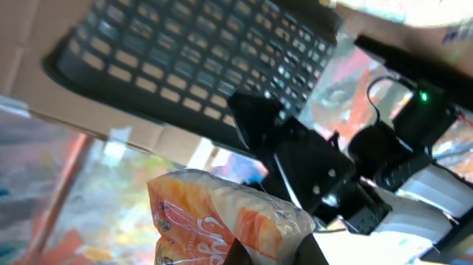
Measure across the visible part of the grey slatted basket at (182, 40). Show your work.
Physical size ≈ 34.9 cm
Opposite edges: (91, 5), (314, 83)
Size in the image = √((314 − 91)² + (83 − 5)²) = 236 px
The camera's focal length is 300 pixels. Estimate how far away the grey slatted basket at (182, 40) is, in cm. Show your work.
Depth = focal length × physical size ÷ size in the image = 300 × 34.9 ÷ 236 = 44.4 cm
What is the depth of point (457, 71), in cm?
32.2
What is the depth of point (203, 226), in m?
0.10
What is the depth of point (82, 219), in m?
0.98
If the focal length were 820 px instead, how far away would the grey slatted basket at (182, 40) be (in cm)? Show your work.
Depth = focal length × physical size ÷ size in the image = 820 × 34.9 ÷ 236 = 121.3 cm
